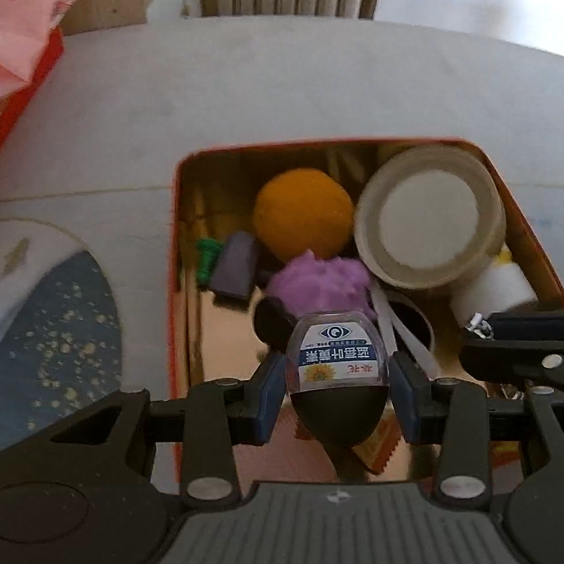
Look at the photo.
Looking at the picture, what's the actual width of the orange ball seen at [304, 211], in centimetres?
around 5.2 centimetres
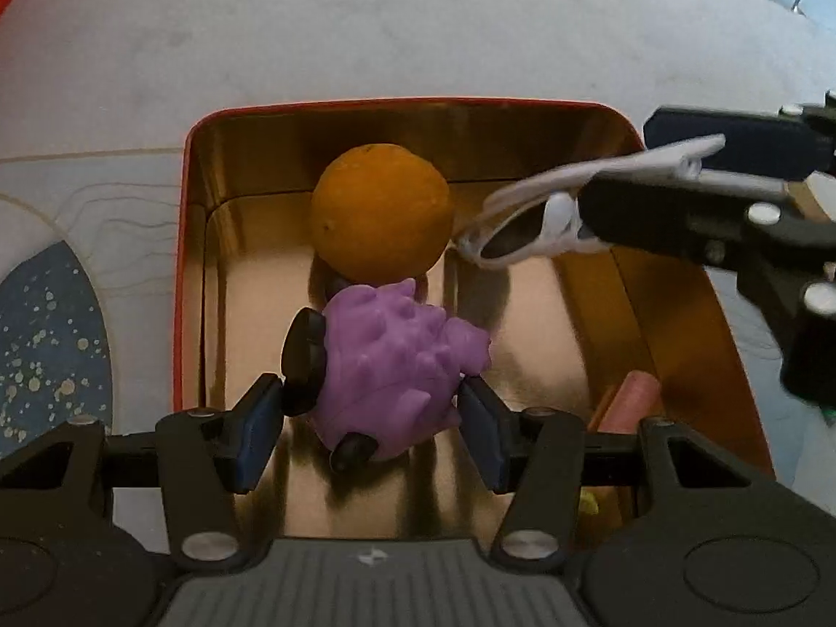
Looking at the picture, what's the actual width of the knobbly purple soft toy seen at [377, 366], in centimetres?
around 5.5 centimetres
